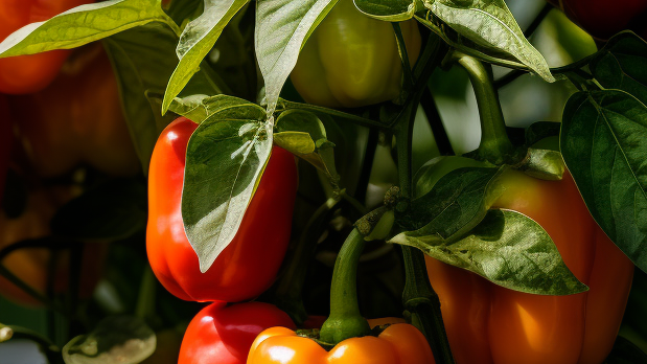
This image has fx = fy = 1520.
how long is the thing, the pepper stem @ (345, 294)
(A) 5 cm (B) 1 cm (C) 2 cm
Answer:
A
Estimate the distance between the camera and the pepper stem @ (345, 294).
(A) 31 cm (B) 61 cm
Answer:
B
